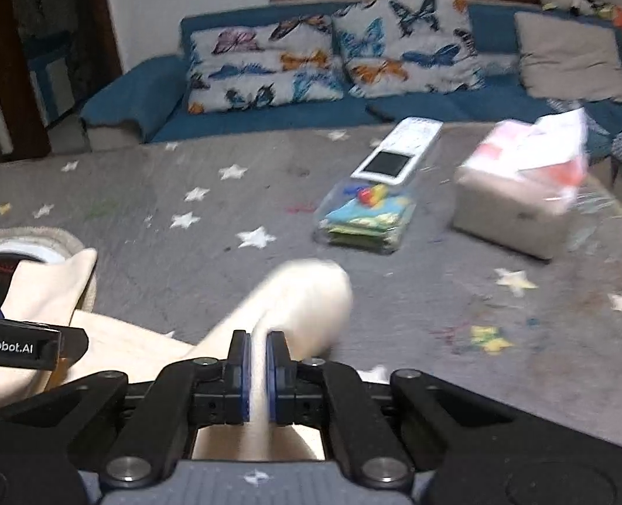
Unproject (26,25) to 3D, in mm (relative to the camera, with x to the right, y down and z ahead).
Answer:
(-2347, -1927, 2715)

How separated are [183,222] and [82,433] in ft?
1.001

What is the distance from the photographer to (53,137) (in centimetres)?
260.8

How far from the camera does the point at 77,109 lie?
3.087 metres

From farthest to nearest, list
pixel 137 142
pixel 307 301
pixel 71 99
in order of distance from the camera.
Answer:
1. pixel 71 99
2. pixel 137 142
3. pixel 307 301

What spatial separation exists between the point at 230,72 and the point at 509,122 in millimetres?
1489

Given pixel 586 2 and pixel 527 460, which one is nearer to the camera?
pixel 527 460

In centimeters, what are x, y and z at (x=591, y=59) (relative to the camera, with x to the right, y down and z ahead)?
(136.7, -87.9, 160.2)

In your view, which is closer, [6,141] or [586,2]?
[586,2]

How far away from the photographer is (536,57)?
65.08 inches

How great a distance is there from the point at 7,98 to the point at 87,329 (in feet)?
8.240

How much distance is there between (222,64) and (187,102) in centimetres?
21.4

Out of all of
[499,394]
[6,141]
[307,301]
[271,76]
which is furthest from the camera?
[6,141]

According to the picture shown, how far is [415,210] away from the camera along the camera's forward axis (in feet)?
1.131

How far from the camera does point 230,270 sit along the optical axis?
0.299 m

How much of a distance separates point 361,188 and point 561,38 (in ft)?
6.388

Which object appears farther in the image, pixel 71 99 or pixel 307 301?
pixel 71 99

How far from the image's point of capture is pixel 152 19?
1.764m

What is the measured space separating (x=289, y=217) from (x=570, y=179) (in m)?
0.223

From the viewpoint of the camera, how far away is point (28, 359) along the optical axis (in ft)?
0.511

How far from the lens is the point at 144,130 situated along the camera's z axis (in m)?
1.256

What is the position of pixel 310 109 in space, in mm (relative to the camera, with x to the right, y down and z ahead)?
(6, -513, 1515)

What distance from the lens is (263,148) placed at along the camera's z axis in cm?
46.5
